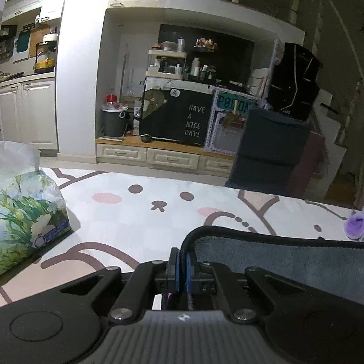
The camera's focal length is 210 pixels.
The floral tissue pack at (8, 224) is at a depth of 15.5cm.
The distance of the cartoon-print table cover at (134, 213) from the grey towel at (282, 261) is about 21.0cm.
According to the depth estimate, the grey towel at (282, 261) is 17.3cm from the camera.
